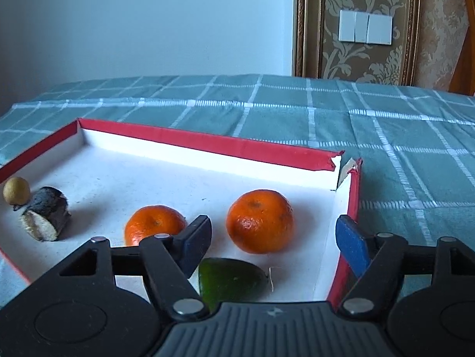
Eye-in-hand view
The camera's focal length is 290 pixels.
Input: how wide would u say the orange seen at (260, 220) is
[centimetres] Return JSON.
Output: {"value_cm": 4.4}
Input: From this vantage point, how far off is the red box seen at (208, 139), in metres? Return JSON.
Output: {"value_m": 0.264}
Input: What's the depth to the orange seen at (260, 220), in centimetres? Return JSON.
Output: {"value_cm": 17.4}
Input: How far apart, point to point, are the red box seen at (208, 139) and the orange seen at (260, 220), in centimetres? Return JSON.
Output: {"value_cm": 11.8}
